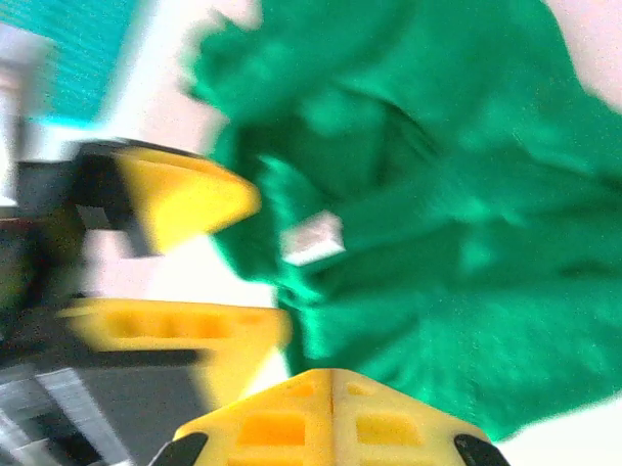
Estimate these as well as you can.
[request] from the fingertips, is the green cloth seen at (492,171) under 360 mm away
[reply] yes
